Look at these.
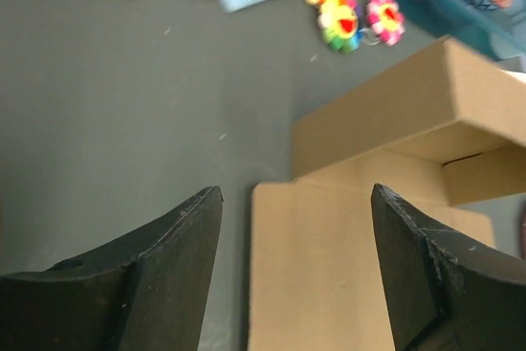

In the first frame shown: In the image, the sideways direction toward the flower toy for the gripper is right.
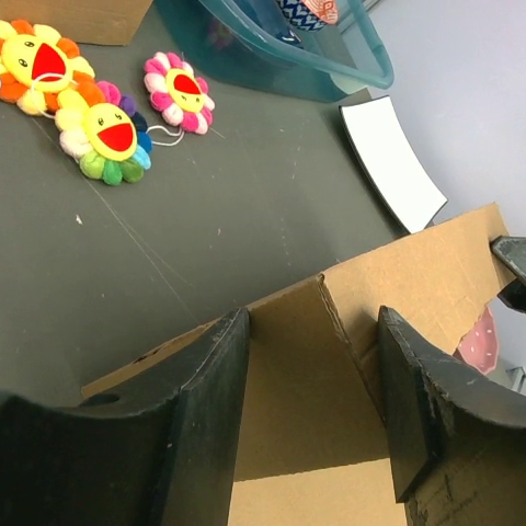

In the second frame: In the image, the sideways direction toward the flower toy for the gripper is left.
